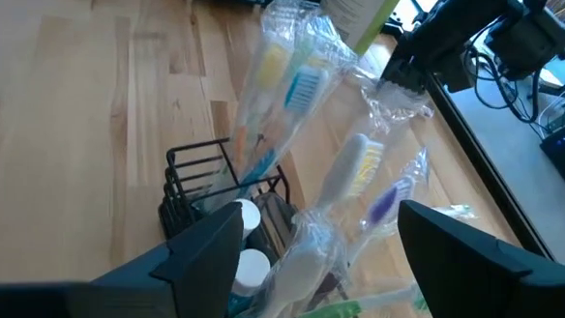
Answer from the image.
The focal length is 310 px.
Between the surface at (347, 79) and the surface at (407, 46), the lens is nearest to the surface at (407, 46).
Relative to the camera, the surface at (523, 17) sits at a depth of 33.8 cm.
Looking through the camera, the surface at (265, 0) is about 51.7 cm away.
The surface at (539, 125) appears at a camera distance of 262.3 cm.
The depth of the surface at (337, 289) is 18.0 cm.
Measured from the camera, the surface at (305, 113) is 17.8 cm away.
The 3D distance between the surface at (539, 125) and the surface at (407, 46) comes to 302.3 cm.
